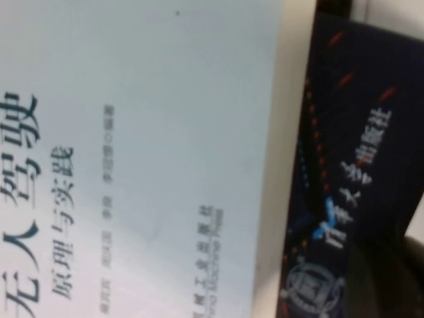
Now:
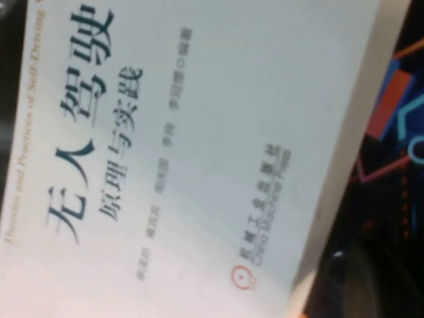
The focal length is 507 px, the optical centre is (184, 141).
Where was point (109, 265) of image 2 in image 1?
out of view
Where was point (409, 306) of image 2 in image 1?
on the gripper
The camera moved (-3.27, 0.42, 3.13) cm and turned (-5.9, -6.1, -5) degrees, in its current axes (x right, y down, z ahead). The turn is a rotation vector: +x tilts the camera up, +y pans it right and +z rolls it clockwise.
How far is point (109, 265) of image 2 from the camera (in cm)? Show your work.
Match in image 1: out of view, so can't triangulate
Depth ≈ 13.6 cm
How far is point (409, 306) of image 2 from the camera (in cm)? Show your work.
Match in image 1: it moves with the camera, so can't triangulate
Depth ≈ 8.6 cm
